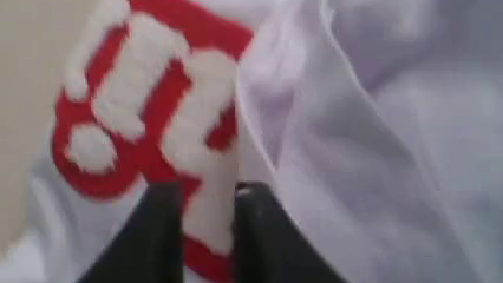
**Question:** How far apart are the jaw tips and the red logo located at (142, 98)? Tell me briefly.
**Answer:** roughly 3.4 inches

